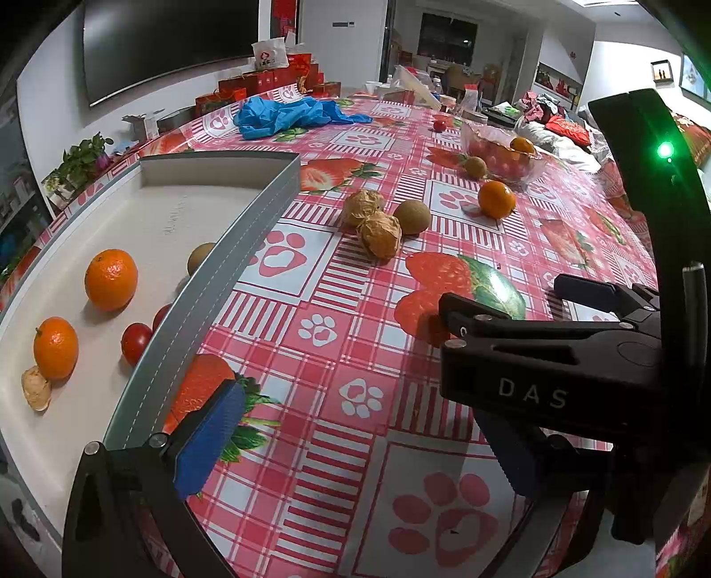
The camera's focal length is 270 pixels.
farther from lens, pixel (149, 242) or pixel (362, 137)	pixel (362, 137)
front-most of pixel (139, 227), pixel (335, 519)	pixel (335, 519)
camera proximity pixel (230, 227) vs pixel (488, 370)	pixel (488, 370)
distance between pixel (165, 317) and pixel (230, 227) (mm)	59
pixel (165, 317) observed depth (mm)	91
